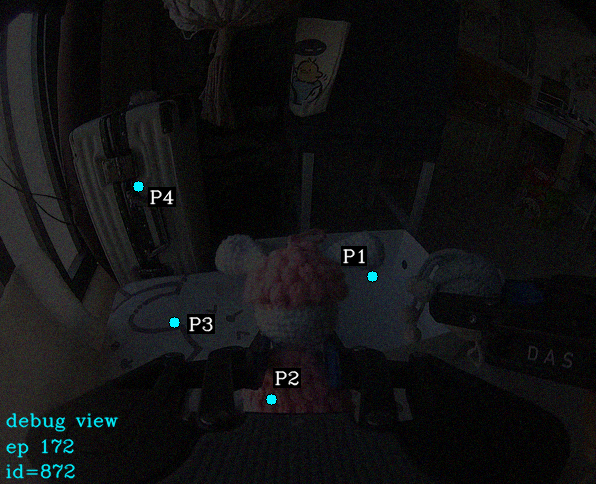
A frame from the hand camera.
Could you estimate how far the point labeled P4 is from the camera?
432 mm
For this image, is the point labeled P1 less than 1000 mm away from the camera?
Yes
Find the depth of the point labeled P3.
452 mm
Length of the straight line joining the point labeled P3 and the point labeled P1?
386 mm
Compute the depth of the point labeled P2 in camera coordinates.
115 mm
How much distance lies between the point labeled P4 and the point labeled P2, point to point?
473 mm
